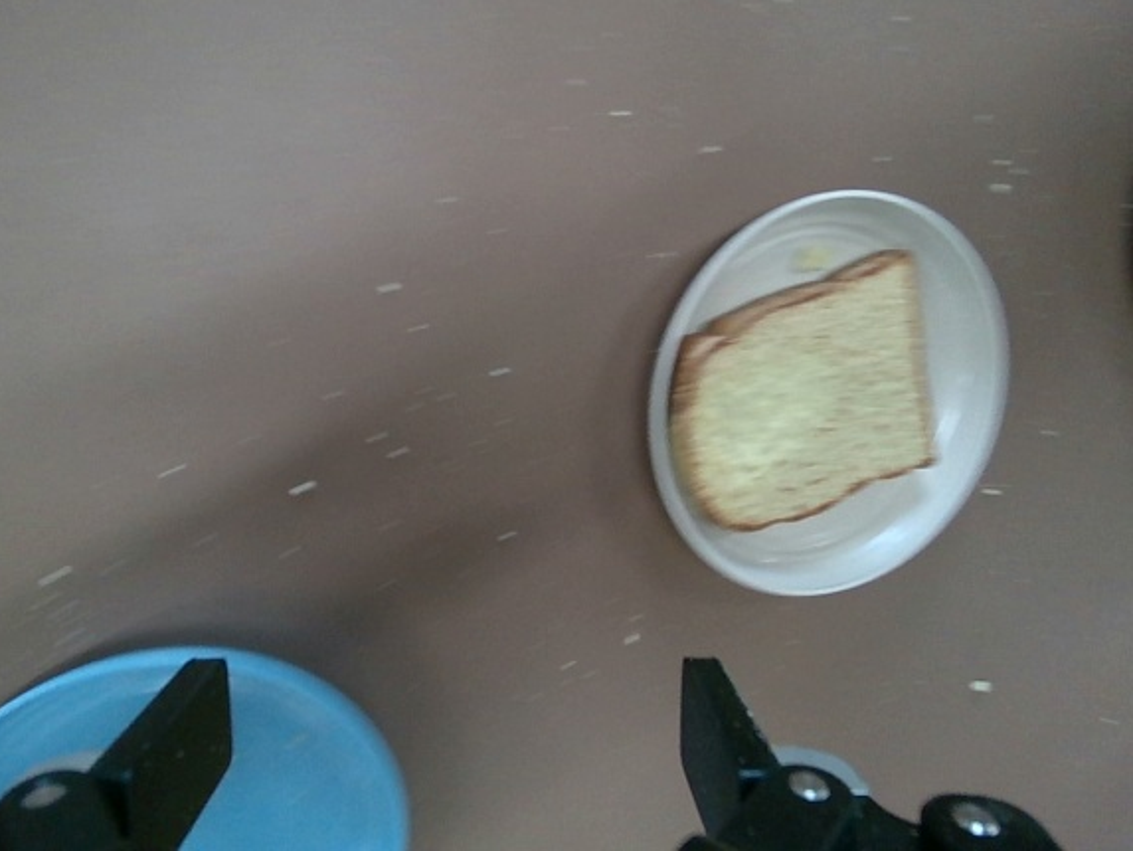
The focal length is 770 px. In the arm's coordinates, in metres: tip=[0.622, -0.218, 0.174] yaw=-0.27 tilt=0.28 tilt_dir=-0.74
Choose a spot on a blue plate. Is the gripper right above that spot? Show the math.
Blue plate: pixel (313, 782)
Where the gripper would land: (379, 443)
Offset right in the image ~ -0.039 m
Offset up in the image ~ -0.154 m
Image right, in the arm's axes = (cos(yaw), sin(yaw)) = (cos(-0.27), sin(-0.27)) = (0.964, -0.267)
Image up, in the arm's axes = (-sin(yaw), cos(yaw)) = (0.267, 0.964)
Move = offset right * image right + offset up * image up = -0.039 * (0.964, -0.267) + (-0.154) * (0.267, 0.964) = (-0.079, -0.138) m
Goal = tip + move = (0.622, -0.218) + (-0.079, -0.138) = (0.543, -0.356) m
Length of the move = sqrt((-0.079)**2 + (-0.138)**2) = 0.159 m
Lined up (within 0.02 m)? 0.159 >= 0.02, so no
